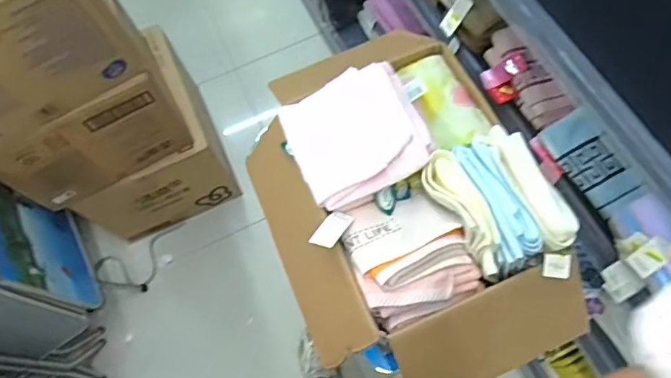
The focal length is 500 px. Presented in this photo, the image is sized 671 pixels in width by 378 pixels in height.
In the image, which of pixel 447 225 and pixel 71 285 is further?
pixel 71 285

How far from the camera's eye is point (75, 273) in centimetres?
127.9

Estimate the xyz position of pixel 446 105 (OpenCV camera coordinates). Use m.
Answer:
(0.185, -0.139, 0.821)

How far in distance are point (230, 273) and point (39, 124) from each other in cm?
66.9

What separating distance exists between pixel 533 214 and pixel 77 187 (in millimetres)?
1105

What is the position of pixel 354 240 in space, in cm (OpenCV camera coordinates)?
(2.8, 7.5, 73.2)

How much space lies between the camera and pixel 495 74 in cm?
92.2

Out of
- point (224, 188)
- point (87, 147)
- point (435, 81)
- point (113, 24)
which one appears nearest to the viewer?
point (435, 81)

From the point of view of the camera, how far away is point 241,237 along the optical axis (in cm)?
158.9

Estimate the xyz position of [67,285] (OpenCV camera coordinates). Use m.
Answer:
(-0.621, 0.224, 1.201)

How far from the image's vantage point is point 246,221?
1.669 m

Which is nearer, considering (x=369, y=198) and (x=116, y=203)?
(x=369, y=198)

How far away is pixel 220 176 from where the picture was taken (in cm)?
156.1

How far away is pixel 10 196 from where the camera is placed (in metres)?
1.193

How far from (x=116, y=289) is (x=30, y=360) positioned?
0.364 m

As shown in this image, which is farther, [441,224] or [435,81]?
[435,81]

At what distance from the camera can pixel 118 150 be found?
124.6 cm

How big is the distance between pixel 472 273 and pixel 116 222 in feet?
3.757

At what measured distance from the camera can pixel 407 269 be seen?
27.33 inches

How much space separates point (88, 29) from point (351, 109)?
1.819 feet

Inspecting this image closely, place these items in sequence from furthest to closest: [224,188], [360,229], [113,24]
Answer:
[224,188] → [113,24] → [360,229]

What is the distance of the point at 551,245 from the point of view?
26.47 inches

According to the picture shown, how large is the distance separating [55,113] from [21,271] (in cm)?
32.9
